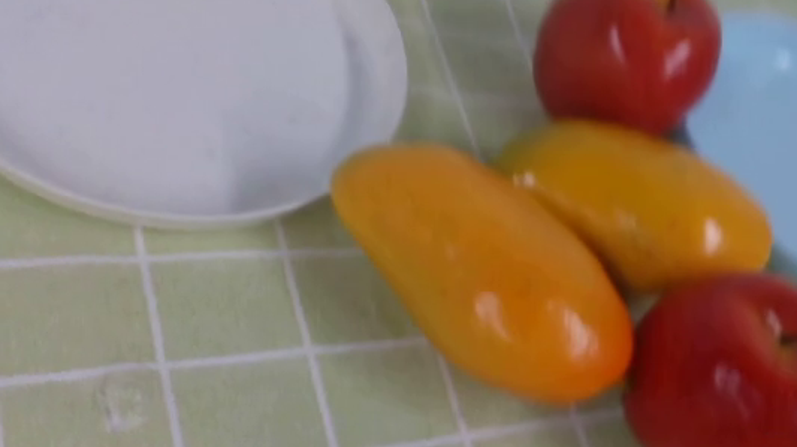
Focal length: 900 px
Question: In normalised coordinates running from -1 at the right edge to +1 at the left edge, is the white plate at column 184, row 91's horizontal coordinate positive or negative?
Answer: positive

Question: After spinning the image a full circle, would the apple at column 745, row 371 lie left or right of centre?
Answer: right

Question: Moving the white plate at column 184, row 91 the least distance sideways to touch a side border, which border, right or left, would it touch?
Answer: left

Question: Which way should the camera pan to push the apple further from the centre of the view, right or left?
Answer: left

